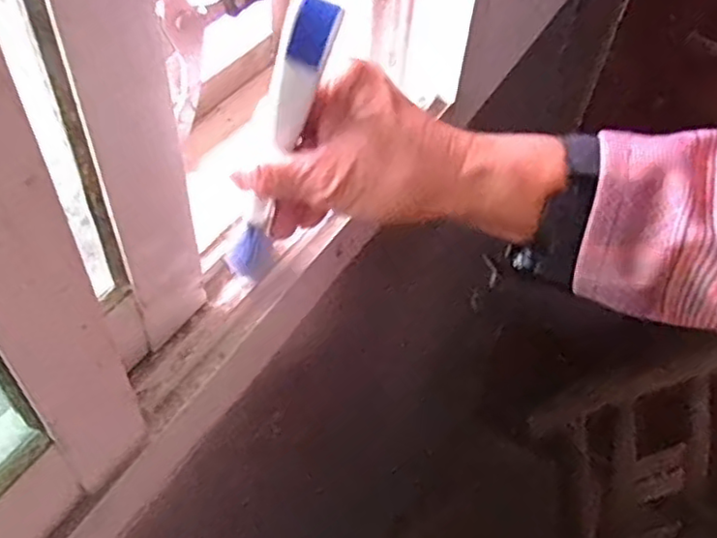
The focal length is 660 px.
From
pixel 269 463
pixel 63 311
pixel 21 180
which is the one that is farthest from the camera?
pixel 269 463

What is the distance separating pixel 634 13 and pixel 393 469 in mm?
939

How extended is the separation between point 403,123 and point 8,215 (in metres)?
0.17

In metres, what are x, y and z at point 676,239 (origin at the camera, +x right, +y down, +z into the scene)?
(0.127, -0.012, 0.267)

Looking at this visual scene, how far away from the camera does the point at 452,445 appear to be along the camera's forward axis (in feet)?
4.46

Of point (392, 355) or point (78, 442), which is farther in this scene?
point (392, 355)

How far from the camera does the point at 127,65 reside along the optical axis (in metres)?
0.23

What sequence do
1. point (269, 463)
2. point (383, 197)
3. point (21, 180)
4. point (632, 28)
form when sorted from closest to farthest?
point (21, 180) < point (383, 197) < point (632, 28) < point (269, 463)

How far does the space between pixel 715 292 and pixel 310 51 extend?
7.66 inches

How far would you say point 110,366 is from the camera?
0.802 feet

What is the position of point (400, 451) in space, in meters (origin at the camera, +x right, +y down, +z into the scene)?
(0.085, 0.375, 1.366)

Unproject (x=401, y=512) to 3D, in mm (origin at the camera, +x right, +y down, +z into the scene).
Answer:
(85, 490, 1340)

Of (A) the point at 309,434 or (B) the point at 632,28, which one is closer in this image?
(B) the point at 632,28

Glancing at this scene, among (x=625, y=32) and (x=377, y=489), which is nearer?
(x=625, y=32)

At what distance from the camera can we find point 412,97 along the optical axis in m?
0.49

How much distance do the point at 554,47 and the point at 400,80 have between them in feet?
1.16

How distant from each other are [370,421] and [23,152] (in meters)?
1.25

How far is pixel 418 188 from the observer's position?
11.32 inches

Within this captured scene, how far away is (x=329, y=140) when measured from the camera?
29.5cm

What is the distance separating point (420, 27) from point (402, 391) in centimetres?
100.9

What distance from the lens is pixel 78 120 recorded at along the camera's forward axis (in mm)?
228

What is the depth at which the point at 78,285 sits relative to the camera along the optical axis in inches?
8.25

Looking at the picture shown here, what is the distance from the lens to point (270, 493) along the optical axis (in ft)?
4.29
